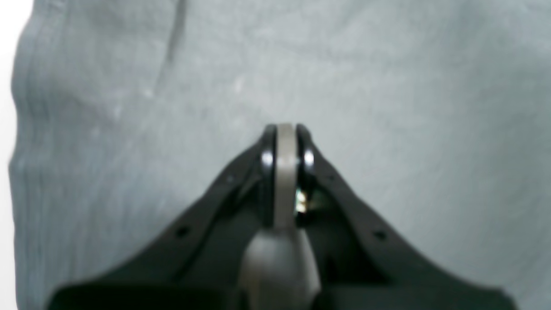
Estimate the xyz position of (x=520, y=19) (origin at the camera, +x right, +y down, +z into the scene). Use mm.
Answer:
(131, -73, 126)

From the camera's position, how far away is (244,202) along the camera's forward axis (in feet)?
0.281

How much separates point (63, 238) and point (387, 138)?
17.1 centimetres

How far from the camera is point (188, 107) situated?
0.125 meters

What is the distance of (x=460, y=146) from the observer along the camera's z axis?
0.127 m

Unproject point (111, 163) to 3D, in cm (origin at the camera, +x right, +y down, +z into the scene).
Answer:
(-8.1, 0.4, 12.4)

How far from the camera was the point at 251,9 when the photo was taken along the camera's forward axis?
12.5 centimetres

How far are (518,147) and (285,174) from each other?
5.11 inches

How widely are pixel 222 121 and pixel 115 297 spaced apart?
0.095 m

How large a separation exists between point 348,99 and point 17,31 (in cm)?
16.4

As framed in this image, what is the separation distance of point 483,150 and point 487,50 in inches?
2.09

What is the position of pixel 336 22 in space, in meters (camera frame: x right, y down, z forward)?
(0.031, -0.068, 0.126)

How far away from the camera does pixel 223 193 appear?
0.080m

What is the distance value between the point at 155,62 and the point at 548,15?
0.209 m

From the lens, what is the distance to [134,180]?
12.4 cm

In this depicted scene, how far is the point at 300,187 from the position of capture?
0.100 meters

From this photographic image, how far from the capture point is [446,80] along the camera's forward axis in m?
0.126

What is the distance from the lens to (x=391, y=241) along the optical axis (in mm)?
62
